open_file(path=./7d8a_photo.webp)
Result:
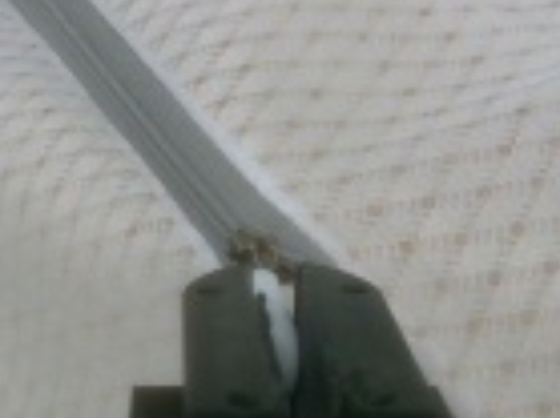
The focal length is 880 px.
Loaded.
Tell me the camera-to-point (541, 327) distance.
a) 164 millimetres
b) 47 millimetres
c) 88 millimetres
a)
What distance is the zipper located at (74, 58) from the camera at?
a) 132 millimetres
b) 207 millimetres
b)
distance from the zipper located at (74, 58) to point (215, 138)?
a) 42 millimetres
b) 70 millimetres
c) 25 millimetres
a)
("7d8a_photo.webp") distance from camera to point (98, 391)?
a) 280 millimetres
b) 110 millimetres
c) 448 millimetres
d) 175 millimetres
d)
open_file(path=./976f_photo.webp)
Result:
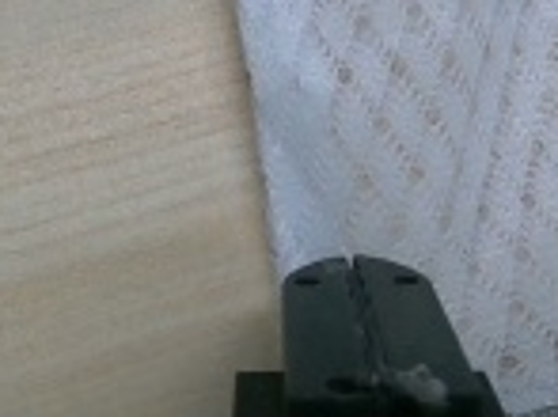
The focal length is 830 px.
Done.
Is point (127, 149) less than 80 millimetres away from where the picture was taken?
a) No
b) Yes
a)
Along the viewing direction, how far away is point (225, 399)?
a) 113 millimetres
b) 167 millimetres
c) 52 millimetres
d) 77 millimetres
a)
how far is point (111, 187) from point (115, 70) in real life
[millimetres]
16 millimetres.
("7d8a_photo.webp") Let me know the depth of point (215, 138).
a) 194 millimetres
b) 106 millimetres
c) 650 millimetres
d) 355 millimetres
a)
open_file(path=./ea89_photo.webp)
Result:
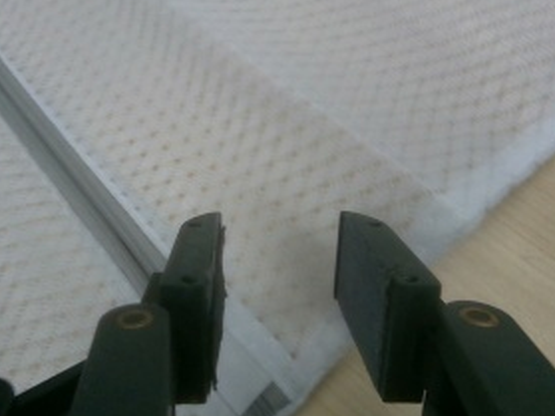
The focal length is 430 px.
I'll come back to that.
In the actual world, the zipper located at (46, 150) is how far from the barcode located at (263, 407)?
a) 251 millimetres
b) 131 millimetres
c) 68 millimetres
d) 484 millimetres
b)
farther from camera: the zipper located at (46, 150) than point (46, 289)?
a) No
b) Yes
b)
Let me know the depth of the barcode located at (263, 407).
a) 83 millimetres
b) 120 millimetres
b)
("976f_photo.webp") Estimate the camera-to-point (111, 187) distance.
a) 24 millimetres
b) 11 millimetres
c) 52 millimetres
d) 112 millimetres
d)
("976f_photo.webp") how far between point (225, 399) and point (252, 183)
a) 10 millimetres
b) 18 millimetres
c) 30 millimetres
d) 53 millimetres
c)
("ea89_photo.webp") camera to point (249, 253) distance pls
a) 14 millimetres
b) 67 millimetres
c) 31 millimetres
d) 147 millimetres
d)
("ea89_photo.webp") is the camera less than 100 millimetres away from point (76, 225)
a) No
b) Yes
a)
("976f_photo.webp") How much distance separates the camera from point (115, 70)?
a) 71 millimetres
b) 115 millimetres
b)
